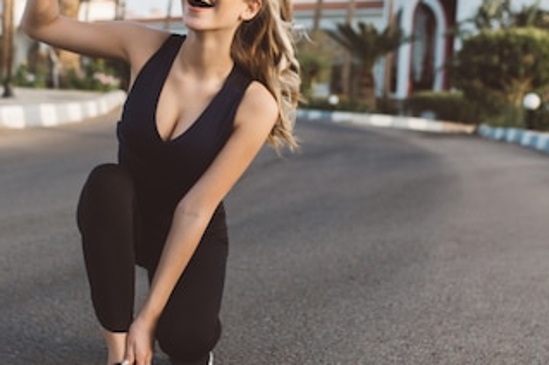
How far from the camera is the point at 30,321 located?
3448mm

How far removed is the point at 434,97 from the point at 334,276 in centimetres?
2577

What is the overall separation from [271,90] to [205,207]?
0.42 m

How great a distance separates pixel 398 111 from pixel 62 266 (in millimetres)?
30530

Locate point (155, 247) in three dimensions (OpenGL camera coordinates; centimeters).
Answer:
(-34, -18, -287)

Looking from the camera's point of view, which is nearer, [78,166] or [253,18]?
[253,18]

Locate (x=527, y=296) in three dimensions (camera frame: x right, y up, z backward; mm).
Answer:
(1044, -470, -4216)

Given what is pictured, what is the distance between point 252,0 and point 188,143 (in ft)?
1.47

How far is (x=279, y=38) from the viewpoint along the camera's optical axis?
284 centimetres

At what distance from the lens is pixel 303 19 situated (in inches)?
1887

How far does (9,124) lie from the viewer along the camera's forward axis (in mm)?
13306

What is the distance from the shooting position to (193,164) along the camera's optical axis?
272 cm

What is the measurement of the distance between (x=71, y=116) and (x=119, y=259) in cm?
1338

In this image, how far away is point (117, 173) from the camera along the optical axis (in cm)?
267

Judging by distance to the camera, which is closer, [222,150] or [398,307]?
[222,150]

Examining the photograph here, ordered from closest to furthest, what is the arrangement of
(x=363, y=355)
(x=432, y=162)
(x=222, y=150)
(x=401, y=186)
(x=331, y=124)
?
1. (x=222, y=150)
2. (x=363, y=355)
3. (x=401, y=186)
4. (x=432, y=162)
5. (x=331, y=124)

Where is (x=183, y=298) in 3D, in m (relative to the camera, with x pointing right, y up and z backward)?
(-0.25, -0.31, -2.74)

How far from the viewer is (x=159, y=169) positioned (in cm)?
277

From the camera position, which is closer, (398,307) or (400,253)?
(398,307)

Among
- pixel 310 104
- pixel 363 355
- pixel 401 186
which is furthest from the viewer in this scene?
pixel 310 104

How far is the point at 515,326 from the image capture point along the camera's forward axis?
368 cm

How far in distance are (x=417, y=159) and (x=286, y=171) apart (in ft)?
8.61

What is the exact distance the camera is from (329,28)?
4659 cm
